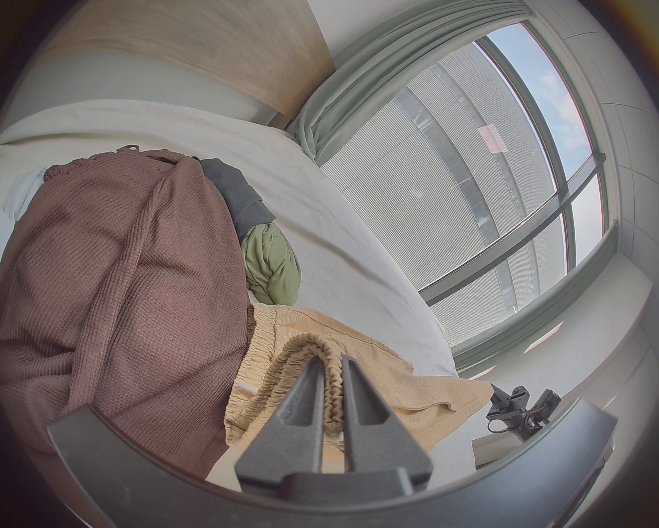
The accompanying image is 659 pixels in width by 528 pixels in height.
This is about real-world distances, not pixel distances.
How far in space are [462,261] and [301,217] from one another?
1393mm

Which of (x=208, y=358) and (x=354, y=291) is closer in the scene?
(x=208, y=358)

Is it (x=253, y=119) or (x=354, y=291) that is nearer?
(x=354, y=291)

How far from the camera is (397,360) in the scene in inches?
15.63

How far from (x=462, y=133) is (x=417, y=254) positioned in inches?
36.26

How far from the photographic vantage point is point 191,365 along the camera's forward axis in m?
0.10

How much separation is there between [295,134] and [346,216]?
59.9 cm

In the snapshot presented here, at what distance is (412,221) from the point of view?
1.17m

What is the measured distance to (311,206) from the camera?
0.53 m

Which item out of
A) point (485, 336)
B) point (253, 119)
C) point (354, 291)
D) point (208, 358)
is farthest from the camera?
point (485, 336)

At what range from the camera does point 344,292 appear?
40.3cm

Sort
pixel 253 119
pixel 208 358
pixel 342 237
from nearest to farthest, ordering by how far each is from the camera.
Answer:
1. pixel 208 358
2. pixel 342 237
3. pixel 253 119

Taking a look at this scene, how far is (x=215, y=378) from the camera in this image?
11.6cm

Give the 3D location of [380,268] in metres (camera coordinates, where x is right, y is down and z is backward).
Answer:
(0.223, 0.018, -0.758)

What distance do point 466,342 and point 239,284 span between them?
6.614 ft

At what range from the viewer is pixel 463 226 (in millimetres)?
1104

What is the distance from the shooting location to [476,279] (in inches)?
45.17

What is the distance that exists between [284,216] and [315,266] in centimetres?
12.8

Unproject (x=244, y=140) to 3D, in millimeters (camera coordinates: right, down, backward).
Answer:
(-250, -363, -429)

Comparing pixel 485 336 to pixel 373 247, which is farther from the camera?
pixel 485 336

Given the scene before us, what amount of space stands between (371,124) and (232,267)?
47.52 inches

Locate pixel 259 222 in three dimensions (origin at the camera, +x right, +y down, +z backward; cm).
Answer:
(-9.8, -5.9, -23.9)

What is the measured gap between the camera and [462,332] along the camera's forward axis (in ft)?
4.51
